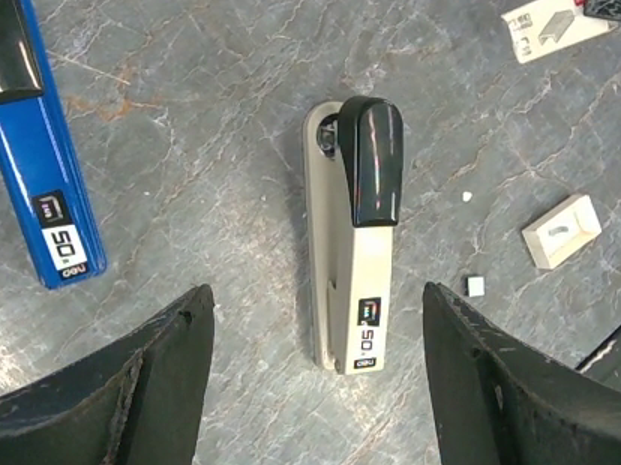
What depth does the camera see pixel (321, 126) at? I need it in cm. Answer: 33.3 centimeters
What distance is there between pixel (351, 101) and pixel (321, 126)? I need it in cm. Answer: 3.9 centimeters
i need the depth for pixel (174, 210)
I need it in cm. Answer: 31.3 centimeters
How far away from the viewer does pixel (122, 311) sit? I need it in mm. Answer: 303 millimeters
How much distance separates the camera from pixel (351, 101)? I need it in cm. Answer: 29.7 centimeters
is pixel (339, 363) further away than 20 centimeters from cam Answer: yep
